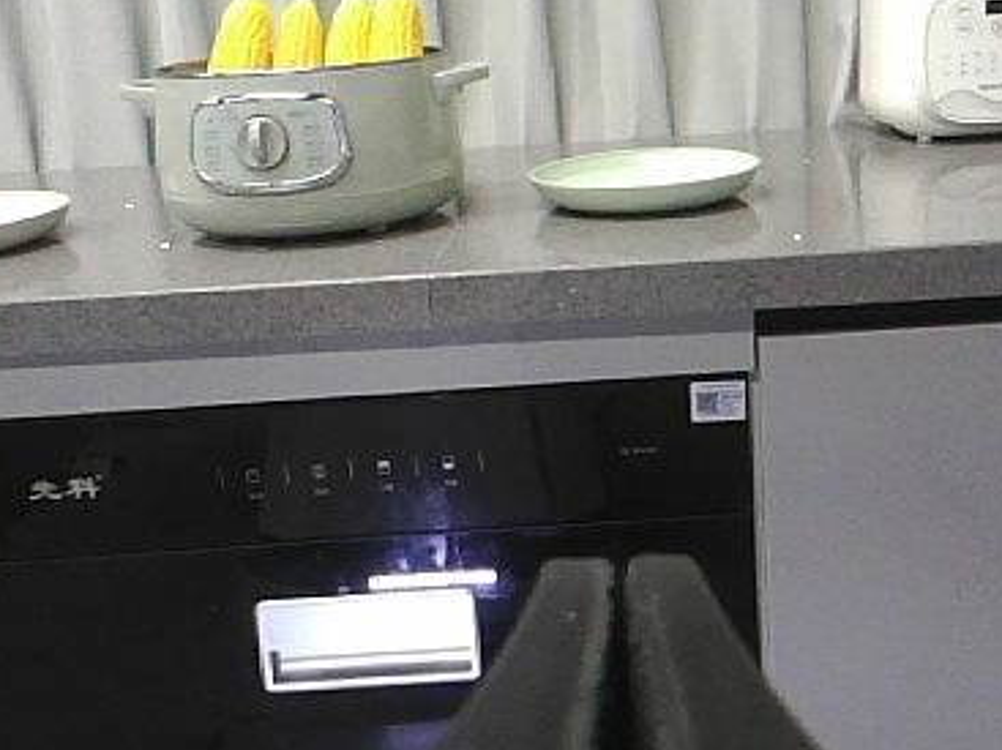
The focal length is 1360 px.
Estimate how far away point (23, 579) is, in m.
1.01
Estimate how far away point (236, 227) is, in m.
1.05
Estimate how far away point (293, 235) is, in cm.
106.2
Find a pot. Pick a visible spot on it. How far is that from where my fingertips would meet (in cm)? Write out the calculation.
Where the fingertips would meet: pixel (625, 665), depth: about 12.0 cm
Pot: pixel (290, 151), depth: about 101.5 cm
Forward = object depth - fingertip depth = 101.5 - 12.0 = 89.5 cm
Right of the fingertips: about -24.8 cm
Down from the fingertips: about -15.9 cm
Straight-line distance = sqrt(forward^2 + right^2 + down^2) = sqrt(89.5^2 + (-24.8)^2 + (-15.9)^2) = 94.2 cm
